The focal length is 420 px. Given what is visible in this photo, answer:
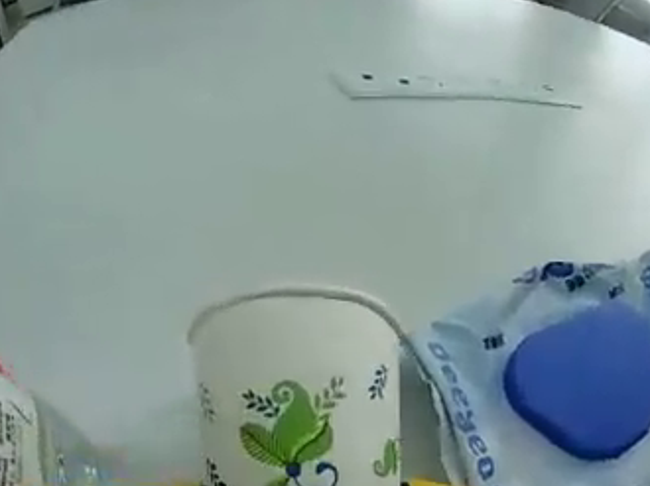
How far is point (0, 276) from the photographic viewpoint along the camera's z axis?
0.609 feet

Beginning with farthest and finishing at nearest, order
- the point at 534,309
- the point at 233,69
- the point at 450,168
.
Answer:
1. the point at 233,69
2. the point at 450,168
3. the point at 534,309

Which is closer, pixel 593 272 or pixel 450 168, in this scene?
pixel 593 272

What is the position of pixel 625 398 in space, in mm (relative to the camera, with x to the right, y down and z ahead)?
(147, 68, 151)

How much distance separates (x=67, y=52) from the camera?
42.6cm

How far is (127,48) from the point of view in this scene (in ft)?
1.350

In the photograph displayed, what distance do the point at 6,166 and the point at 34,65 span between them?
25.9 cm

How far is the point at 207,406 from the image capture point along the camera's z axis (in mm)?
95

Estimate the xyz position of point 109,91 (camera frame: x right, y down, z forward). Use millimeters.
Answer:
(-195, -148, 331)

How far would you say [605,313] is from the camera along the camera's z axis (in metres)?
0.185

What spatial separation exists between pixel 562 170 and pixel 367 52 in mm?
229

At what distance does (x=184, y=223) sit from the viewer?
21.8 cm

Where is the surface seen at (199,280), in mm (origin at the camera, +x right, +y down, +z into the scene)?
(-60, 17, 193)

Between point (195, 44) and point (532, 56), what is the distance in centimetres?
44.2

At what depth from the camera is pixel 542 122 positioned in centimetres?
34.4

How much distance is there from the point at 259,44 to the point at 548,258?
1.145 ft

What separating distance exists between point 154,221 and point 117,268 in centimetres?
3.6

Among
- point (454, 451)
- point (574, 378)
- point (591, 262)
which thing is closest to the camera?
point (454, 451)

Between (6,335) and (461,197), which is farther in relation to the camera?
(461,197)

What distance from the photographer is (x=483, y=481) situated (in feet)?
0.393

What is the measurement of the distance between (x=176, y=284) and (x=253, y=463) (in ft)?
0.405

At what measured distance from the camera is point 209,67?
1.183 feet
